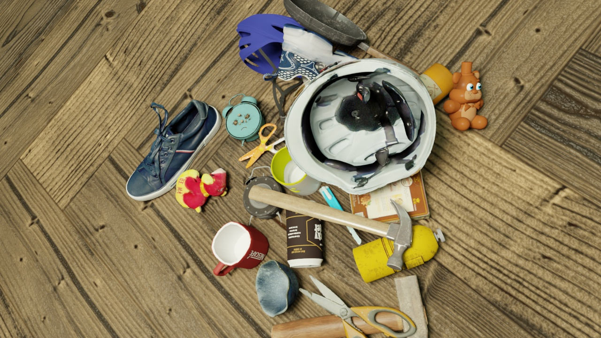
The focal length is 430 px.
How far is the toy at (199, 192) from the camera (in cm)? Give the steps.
Endpoints: (176, 190), (227, 190)
Real span ≈ 11.7 cm
Span in the image = 227 − 176 = 51 px
Depth = focal length × real span / span in the image = 430 × 11.7 / 51 = 98.6 cm
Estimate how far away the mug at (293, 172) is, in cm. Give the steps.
Endpoints: (273, 155), (311, 194)
Real span ≈ 11.3 cm
Span in the image = √((311 − 273)² + (194 − 155)²) = 54 px
Depth = focal length × real span / span in the image = 430 × 11.3 / 54 = 90.0 cm
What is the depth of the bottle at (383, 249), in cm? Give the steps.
Endpoints: (357, 267), (443, 235)
Real span ≈ 17.1 cm
Span in the image = √((443 − 357)² + (267 − 235)²) = 92 px
Depth = focal length × real span / span in the image = 430 × 17.1 / 92 = 79.9 cm
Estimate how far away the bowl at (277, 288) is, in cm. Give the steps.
Endpoints: (273, 259), (273, 316)
Real span ≈ 11.4 cm
Span in the image = 316 − 259 = 57 px
Depth = focal length × real span / span in the image = 430 × 11.4 / 57 = 86.0 cm
